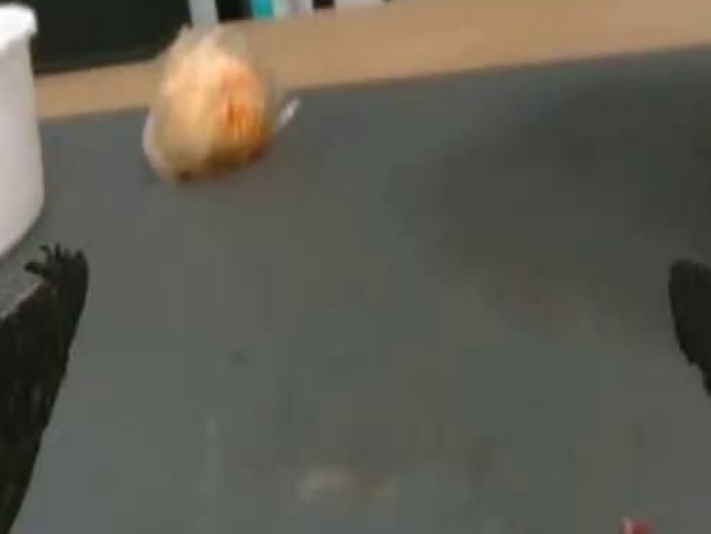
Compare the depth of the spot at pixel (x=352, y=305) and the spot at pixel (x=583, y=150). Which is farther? the spot at pixel (x=583, y=150)
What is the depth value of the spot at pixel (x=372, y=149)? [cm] ~47.9cm
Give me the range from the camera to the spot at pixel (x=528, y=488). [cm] ~24.1cm
